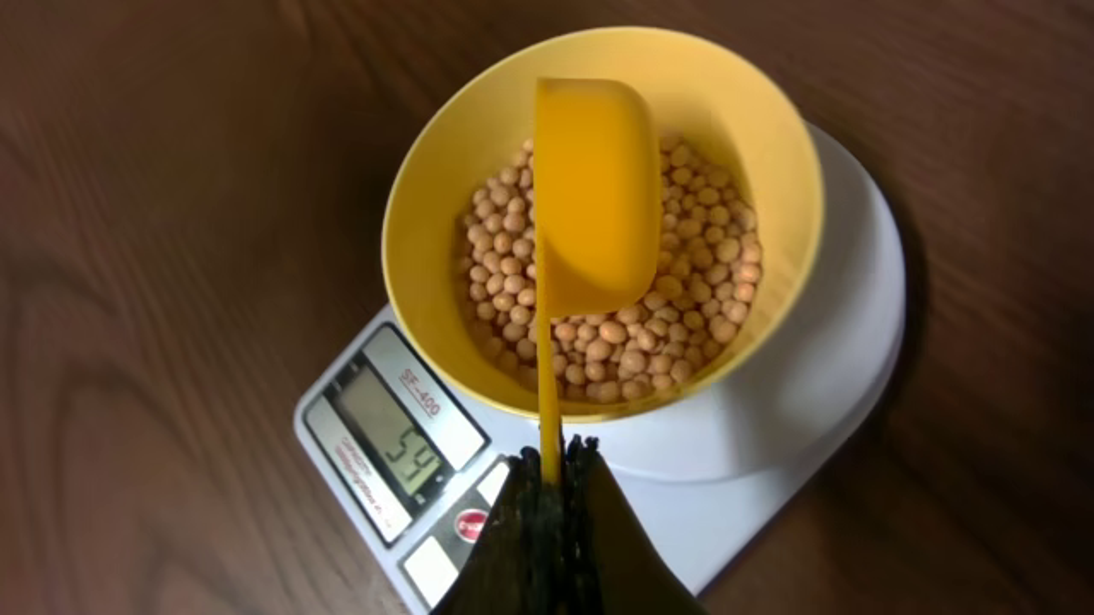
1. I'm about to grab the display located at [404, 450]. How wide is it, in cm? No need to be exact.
My estimate is 2cm.
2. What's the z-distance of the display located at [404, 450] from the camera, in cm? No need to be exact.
About 21cm.
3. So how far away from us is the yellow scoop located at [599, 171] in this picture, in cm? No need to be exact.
I'd estimate 13cm.
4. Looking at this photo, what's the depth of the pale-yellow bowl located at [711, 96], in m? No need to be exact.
About 0.16m.
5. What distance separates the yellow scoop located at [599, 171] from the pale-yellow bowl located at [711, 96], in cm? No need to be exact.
Close to 6cm.
